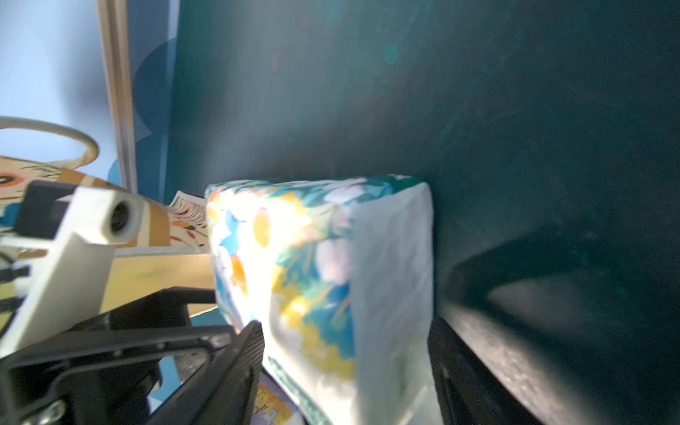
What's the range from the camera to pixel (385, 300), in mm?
82mm
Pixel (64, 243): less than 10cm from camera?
no
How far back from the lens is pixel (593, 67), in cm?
6.8cm
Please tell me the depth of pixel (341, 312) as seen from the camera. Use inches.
2.9in
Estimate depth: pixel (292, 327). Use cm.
8.8cm
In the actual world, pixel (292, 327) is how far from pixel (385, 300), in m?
0.036m
